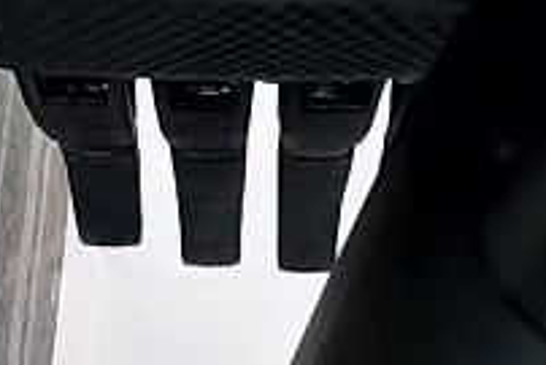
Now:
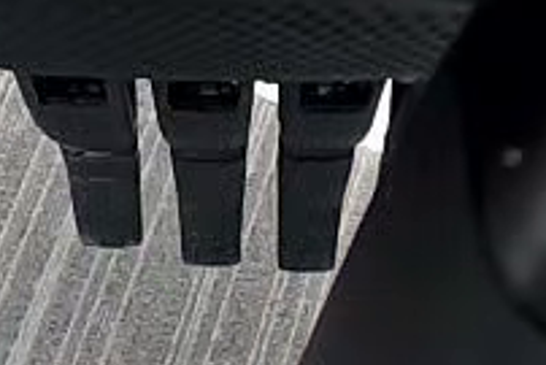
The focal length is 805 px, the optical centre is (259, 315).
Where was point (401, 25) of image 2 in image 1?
on the gripper
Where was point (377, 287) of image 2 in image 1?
on the gripper
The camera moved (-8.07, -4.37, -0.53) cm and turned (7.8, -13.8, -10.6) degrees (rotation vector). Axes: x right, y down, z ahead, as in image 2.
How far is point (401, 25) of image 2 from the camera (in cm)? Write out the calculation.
In image 1: it moves with the camera, so can't triangulate
Estimated depth ~ 6.9 cm
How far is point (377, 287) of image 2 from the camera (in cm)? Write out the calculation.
In image 1: it moves with the camera, so can't triangulate
Estimated depth ~ 5.5 cm
